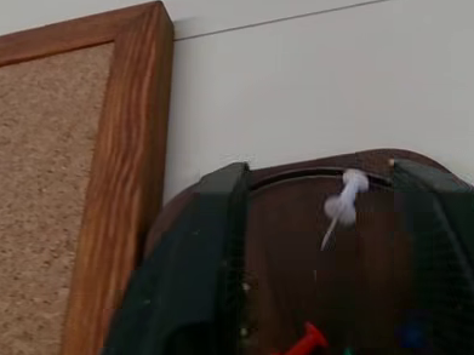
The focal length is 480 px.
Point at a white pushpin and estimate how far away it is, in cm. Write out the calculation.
Position in the image: (344, 198)
Edge pixels: (327, 243), (356, 170)
Size in the image = √((356 − 327)² + (243 − 170)²) = 79 px
True size ≈ 2.2 cm
Distance = focal length × true size ÷ size in the image = 480 × 2.2 ÷ 79 = 13.4 cm
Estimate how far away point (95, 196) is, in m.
0.151
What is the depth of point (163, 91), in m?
0.177
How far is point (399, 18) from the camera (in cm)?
18.0
